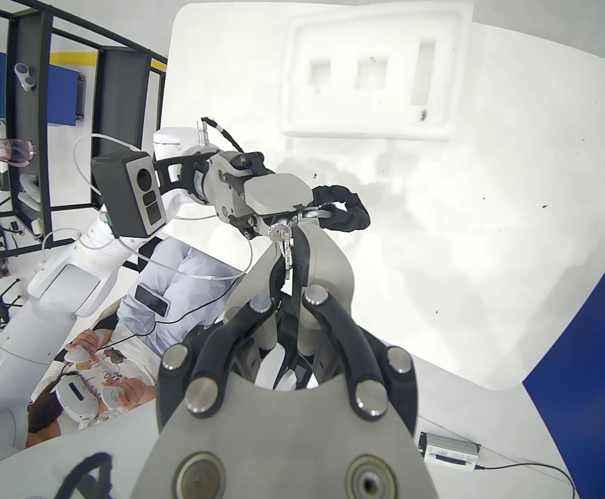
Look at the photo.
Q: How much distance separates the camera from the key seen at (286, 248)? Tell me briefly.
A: Looks like 12.2 cm.
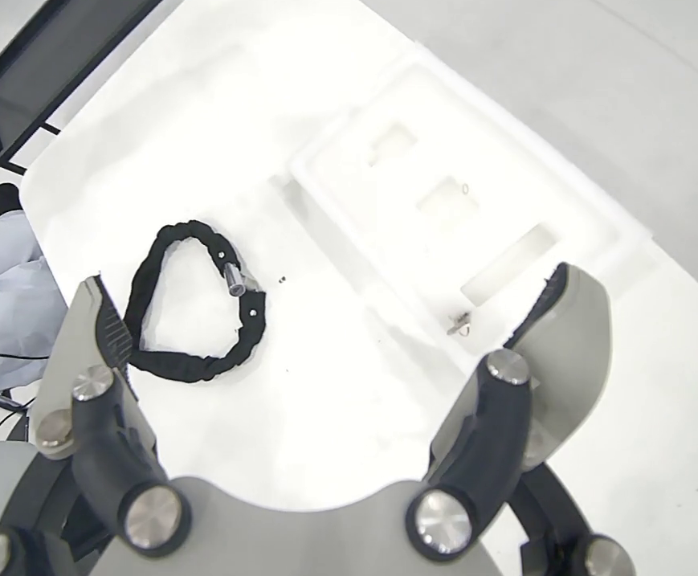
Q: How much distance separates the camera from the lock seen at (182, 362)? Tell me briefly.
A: Looks like 46.4 cm.
